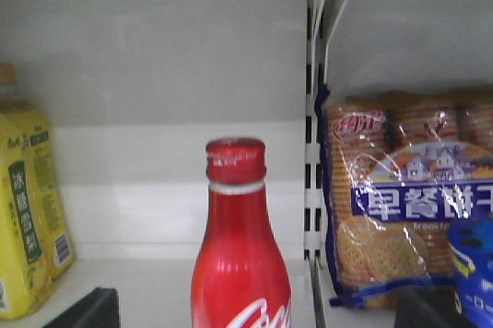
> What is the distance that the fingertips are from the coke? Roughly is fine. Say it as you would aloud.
nine centimetres
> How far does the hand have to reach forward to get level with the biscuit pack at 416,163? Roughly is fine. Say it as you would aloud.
twenty-six centimetres
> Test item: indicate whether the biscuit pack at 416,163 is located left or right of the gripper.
right
